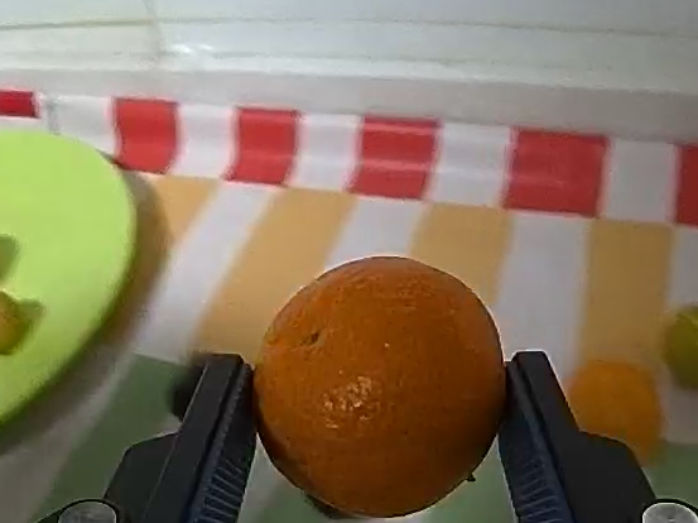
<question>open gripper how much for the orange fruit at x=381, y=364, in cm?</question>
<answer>Side to side, the width of the orange fruit at x=381, y=364 is about 3.6 centimeters.</answer>
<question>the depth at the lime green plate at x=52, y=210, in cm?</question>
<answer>The depth of the lime green plate at x=52, y=210 is 35.2 centimeters.</answer>
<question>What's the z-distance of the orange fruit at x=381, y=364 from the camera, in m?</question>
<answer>In camera coordinates, the orange fruit at x=381, y=364 has a depth of 0.103 meters.</answer>
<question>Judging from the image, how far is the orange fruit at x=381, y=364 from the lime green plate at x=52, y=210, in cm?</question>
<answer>As the crow flies, the orange fruit at x=381, y=364 to the lime green plate at x=52, y=210 is 29.4 centimeters.</answer>
